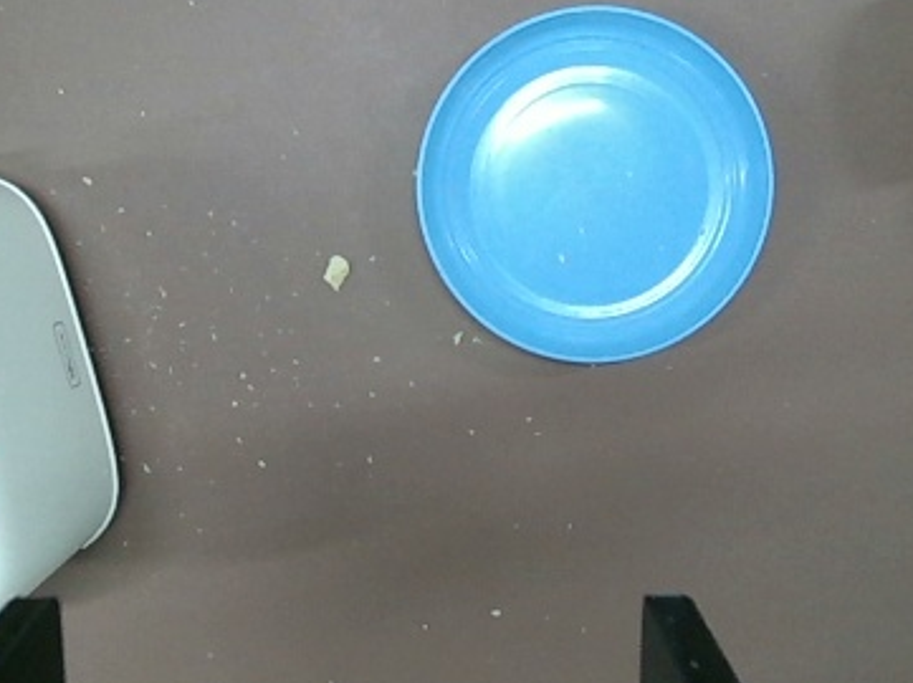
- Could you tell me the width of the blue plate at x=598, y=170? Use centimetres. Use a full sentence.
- The real width of the blue plate at x=598, y=170 is roughly 19.9 centimetres.
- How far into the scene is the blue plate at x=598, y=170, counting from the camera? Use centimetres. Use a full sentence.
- The camera sees the blue plate at x=598, y=170 at a depth of 56.3 centimetres.
